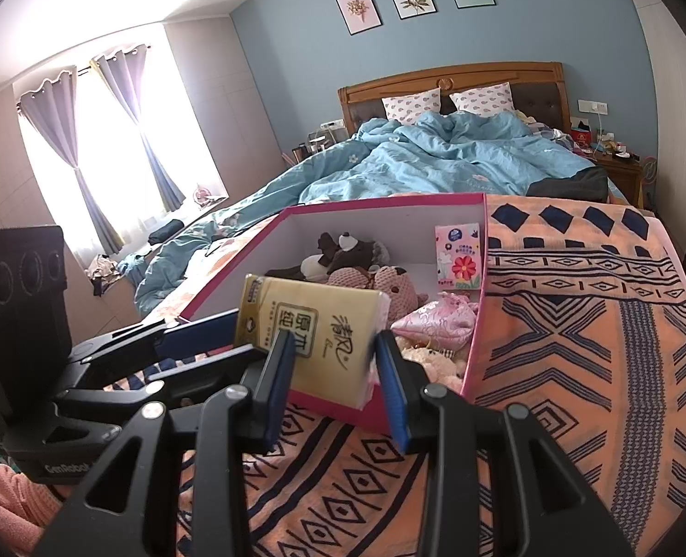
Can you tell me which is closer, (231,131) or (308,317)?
(308,317)

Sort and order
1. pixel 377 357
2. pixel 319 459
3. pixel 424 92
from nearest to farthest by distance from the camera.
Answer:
pixel 377 357 → pixel 319 459 → pixel 424 92

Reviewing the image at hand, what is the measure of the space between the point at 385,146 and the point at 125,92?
2.368 meters

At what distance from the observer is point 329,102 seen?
2.204m

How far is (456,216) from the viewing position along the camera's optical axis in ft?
1.028

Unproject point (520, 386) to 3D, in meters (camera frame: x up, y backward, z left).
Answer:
(-0.102, -0.211, -0.165)

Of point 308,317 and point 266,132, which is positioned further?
point 266,132

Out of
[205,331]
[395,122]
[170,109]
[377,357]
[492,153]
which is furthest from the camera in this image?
[170,109]

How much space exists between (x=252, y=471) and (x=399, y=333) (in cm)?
20.0

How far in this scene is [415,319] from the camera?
0.248 metres

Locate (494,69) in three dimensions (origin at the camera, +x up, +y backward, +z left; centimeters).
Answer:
(139.5, -131.9, -105.2)

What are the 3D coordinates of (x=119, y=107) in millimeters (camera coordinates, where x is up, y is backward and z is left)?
(1488, -1535, 1956)

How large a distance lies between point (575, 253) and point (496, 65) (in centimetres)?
187.2

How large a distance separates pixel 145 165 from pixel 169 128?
0.415m

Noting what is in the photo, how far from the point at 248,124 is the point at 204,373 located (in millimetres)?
2968

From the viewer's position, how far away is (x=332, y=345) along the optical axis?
0.400ft

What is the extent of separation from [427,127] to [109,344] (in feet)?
4.992

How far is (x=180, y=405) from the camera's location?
89mm

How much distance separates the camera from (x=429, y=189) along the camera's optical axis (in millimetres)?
810

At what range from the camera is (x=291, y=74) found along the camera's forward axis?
2161 mm

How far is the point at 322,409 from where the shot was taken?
23.9 centimetres

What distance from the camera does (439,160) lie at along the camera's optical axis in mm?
1053
